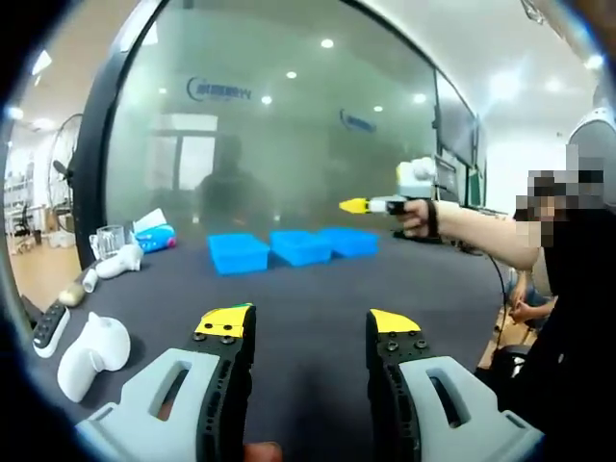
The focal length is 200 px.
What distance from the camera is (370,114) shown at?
2.958 feet

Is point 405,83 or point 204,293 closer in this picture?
point 204,293

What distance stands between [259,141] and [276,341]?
64.6 centimetres

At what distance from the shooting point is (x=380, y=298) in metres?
0.36

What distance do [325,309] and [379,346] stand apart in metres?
0.28

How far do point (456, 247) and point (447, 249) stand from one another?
0.08 meters

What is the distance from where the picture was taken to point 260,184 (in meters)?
0.69

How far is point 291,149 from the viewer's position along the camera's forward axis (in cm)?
73.3

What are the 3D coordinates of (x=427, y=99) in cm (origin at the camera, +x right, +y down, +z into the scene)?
(86.9, -97.6, 116.1)

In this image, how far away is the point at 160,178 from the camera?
0.52 m

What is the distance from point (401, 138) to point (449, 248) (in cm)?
68.2

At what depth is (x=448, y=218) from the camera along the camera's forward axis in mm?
323

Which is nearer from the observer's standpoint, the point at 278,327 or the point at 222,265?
the point at 278,327

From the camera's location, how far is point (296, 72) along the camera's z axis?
0.69 metres

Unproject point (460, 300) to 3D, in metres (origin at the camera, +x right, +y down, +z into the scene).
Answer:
(0.292, 0.148, 0.311)

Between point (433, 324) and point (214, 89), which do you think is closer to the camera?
point (433, 324)

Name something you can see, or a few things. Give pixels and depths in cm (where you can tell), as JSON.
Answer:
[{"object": "tissue pack", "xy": [154, 236], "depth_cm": 45.2}, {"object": "clear cup", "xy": [108, 239]}, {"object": "remote", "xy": [51, 329]}, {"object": "dark table", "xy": [318, 289], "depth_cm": 40.9}]

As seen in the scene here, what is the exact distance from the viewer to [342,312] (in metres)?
0.32
